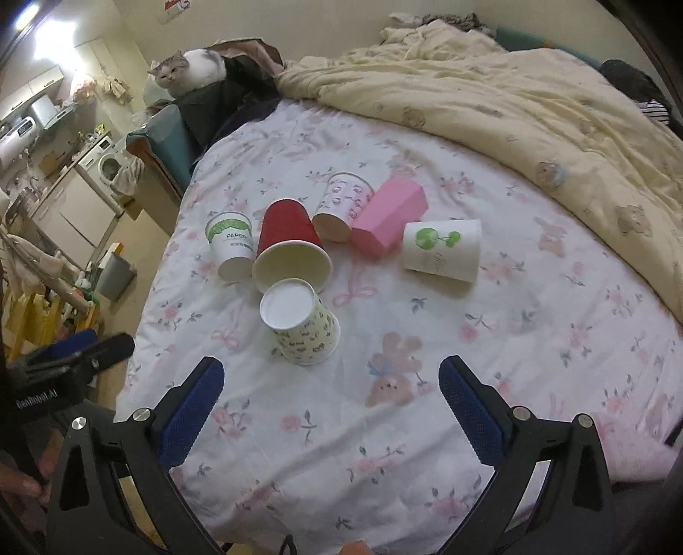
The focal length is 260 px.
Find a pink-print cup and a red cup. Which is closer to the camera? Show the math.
Pink-print cup: at (343, 205), depth ≈ 30.2 cm
Red cup: at (288, 250), depth ≈ 25.9 cm
Comparison: 25.9 < 30.2
Answer: red cup
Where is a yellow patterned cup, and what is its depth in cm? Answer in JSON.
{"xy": [305, 326], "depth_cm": 22.3}
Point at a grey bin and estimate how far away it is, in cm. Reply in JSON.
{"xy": [115, 275], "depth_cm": 116.0}
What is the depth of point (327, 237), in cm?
33.8
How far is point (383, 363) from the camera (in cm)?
24.1
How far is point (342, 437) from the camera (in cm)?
20.5
